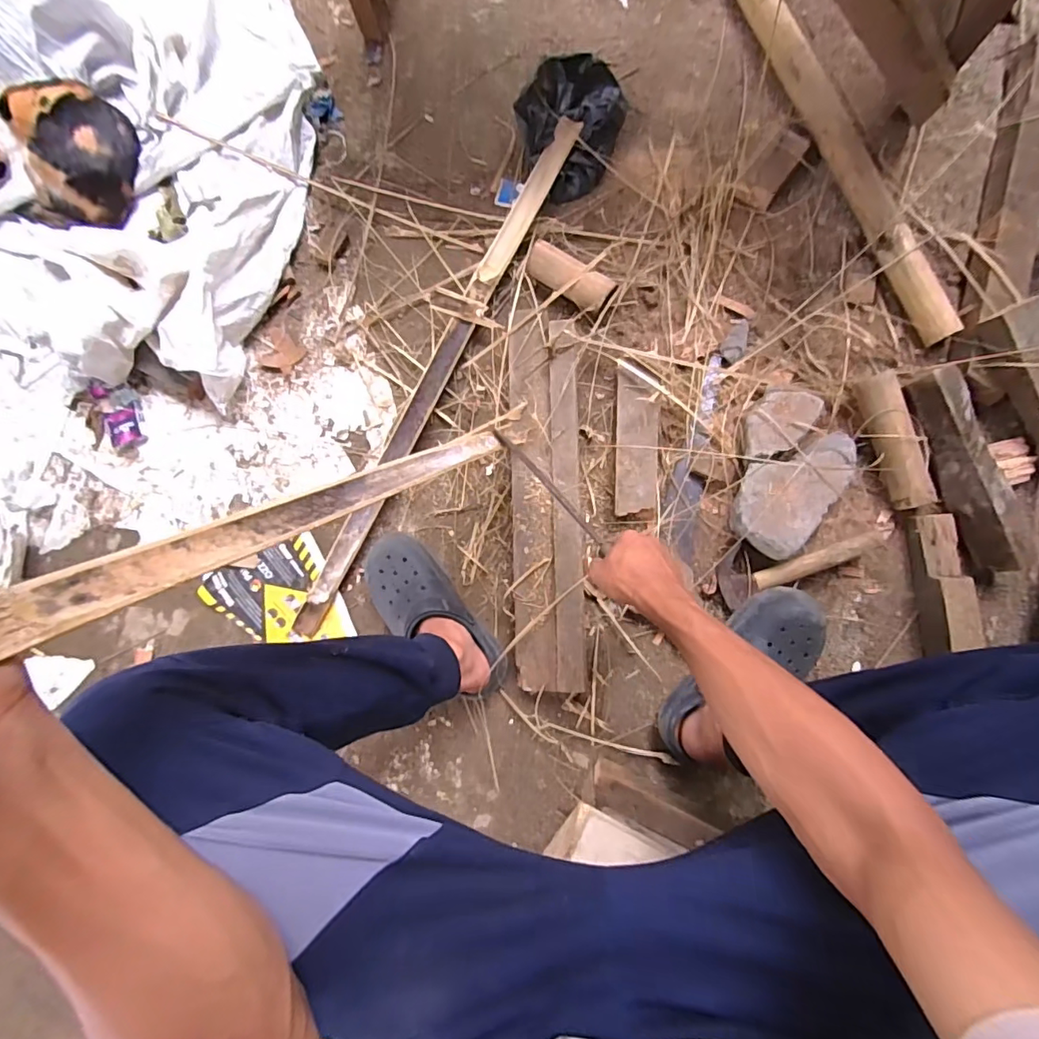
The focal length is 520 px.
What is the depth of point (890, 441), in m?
0.683
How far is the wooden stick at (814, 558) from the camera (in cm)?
71.4
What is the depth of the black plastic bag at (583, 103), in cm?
78.7
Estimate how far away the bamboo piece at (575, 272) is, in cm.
78.9
